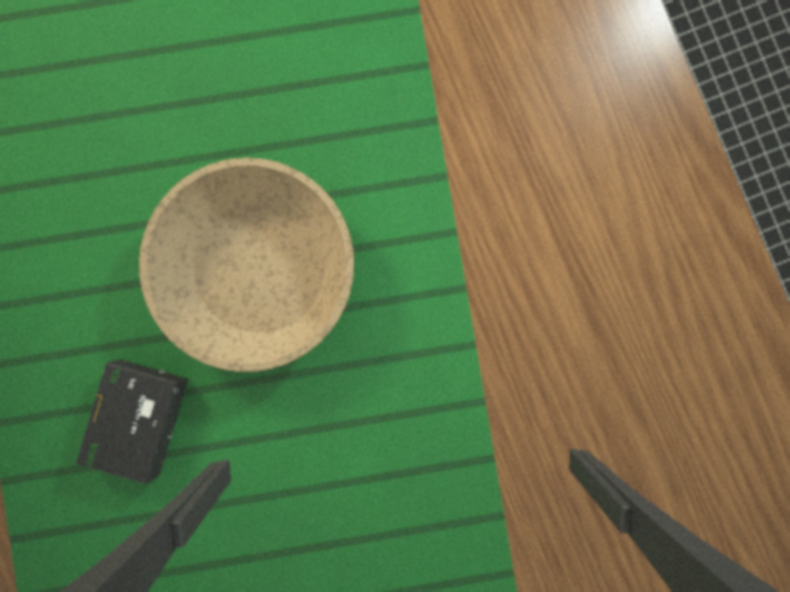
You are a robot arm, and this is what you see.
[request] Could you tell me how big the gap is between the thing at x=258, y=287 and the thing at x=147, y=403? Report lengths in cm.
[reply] 2.1
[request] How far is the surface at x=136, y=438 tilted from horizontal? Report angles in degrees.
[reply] 0
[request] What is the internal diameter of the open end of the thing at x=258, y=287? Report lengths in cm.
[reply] 10.2
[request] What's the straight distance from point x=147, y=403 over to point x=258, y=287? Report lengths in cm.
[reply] 8.3
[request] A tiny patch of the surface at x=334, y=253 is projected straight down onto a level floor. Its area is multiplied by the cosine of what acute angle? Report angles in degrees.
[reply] 48
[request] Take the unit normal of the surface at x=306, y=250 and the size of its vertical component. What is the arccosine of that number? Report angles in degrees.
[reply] 0
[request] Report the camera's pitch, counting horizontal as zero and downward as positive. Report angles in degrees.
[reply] 89
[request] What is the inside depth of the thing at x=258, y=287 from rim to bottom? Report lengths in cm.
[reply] 1.9
